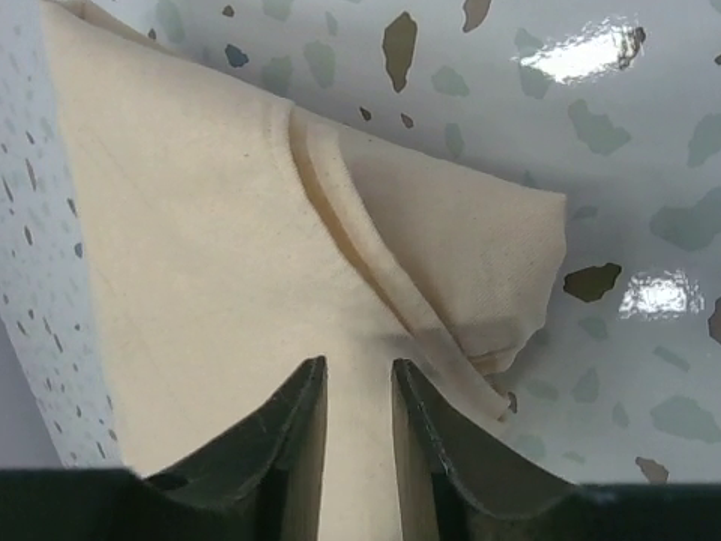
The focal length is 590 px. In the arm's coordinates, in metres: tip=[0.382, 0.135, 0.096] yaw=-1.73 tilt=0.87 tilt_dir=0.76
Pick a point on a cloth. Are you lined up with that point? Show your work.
Cloth: at (263, 238)
Going straight down, the gripper lands at: (398, 350)
Error right in the image ~ -0.044 m
Error up in the image ~ 0.025 m
Image right, in the arm's axes = (cos(yaw), sin(yaw)) = (cos(-1.73), sin(-1.73)) = (-0.159, -0.987)
Image up, in the arm's axes = (-sin(yaw), cos(yaw)) = (0.987, -0.159)
Move = error right * image right + error up * image up = -0.044 * (-0.159, -0.987) + 0.025 * (0.987, -0.159) = (0.032, 0.039) m
New position = tip + move = (0.382, 0.135) + (0.032, 0.039) = (0.414, 0.174) m
Length of the move = sqrt(0.032**2 + 0.039**2) = 0.050 m
Lined up (within 0.02 m)? 0.050 >= 0.02, so no
